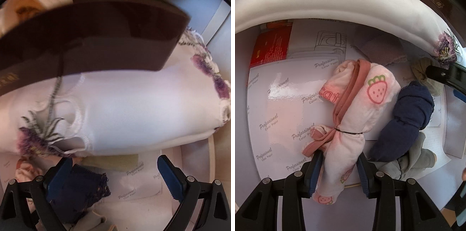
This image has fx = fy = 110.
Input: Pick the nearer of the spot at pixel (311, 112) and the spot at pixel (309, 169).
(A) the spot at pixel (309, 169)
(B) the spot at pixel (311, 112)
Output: (A)
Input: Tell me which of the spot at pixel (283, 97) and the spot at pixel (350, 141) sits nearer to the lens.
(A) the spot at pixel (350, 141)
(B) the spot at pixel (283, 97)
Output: (A)
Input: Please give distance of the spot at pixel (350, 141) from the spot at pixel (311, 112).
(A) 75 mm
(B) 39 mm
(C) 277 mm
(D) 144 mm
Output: (A)
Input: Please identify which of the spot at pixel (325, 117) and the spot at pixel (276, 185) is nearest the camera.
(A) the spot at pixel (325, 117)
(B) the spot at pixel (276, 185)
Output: (B)
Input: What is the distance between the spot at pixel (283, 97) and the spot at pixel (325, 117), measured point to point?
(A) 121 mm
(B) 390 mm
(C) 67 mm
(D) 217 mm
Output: (C)
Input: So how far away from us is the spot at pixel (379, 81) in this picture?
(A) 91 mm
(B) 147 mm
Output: (A)
